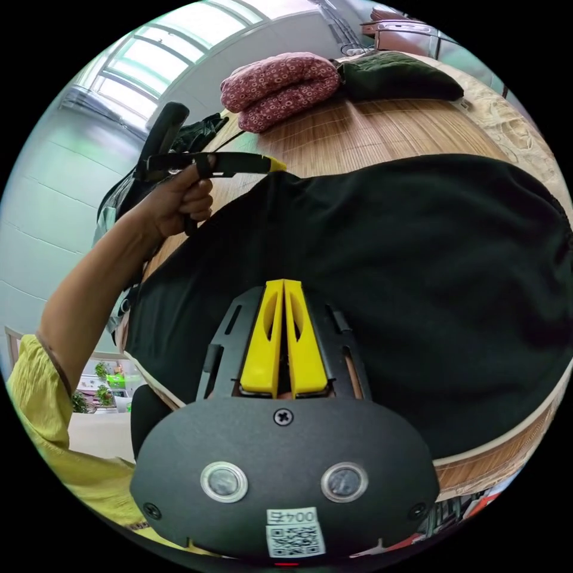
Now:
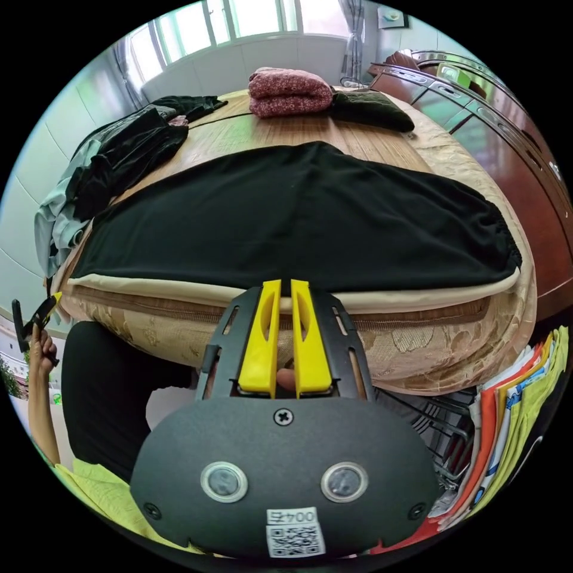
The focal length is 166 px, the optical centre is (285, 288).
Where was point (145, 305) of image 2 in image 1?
hidden
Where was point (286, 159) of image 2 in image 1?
[287, 227]
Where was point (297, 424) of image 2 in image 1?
on the gripper
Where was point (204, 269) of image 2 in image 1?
hidden
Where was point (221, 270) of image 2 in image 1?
hidden
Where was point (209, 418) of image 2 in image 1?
on the gripper
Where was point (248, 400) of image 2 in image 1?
on the gripper
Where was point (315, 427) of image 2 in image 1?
on the gripper
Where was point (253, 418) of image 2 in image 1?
on the gripper
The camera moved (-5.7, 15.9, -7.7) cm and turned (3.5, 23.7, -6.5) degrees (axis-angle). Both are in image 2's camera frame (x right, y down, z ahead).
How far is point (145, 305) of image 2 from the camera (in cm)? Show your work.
Match in image 1: hidden, so can't triangulate
Depth ≈ 16.9 cm
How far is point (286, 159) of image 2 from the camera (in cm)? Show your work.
Match in image 1: (287, 227)
Lens distortion: too large to triangulate
Depth ≈ 22.6 cm
